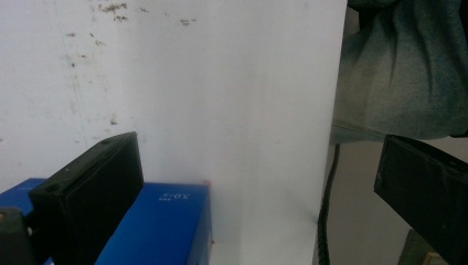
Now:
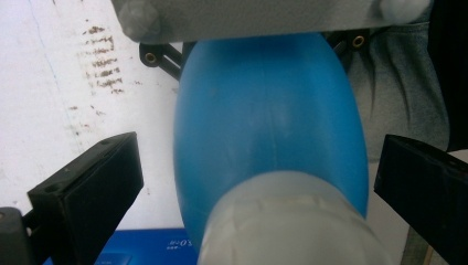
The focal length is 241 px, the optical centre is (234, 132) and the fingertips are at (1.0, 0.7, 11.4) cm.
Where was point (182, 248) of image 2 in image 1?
[176, 201]
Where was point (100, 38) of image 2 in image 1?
out of view
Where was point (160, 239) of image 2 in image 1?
[153, 190]
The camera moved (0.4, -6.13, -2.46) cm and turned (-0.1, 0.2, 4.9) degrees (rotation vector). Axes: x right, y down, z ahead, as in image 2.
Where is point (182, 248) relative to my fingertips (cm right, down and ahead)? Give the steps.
Match in image 1: (176, 201)
Lens distortion: small
Corrected for the turn = (176, 201) rotated by (0.1, -0.2, -4.9) degrees = (181, 205)
Shift in y = 205 - 248 = -43 px
Pixels from centre = 205 - 132 = 73 px
Depth = (focal length * move down - pixels from centre * move ahead) / shift = (241 * (-6.13) - 73 * (-2.46)) / (-43) = (-1477.33 - (-179.58)) / (-43) = -1297.75 / (-43) = 30.2 cm
Right of the camera: about -6.5 cm
Down from the camera: about 14.7 cm
From the fingertips = (right, down, depth) - fingertips = (-6.5, 14.7, 30.2) - (1.0, 0.7, 11.4) = (-7.5, 14.0, 18.8) cm
If I closed now, would that point be between the fingertips? no
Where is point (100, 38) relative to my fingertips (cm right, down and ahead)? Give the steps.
Match in image 1: out of view, so can't triangulate
Depth by eye: about 25.3 cm
Right of the camera: about -14.2 cm
Down from the camera: about -10.1 cm
From the fingertips = (right, down, depth) - fingertips = (-14.2, -10.1, 25.3) - (1.0, 0.7, 11.4) = (-15.2, -10.8, 13.9) cm
If I closed now, would that point be between the fingertips? no
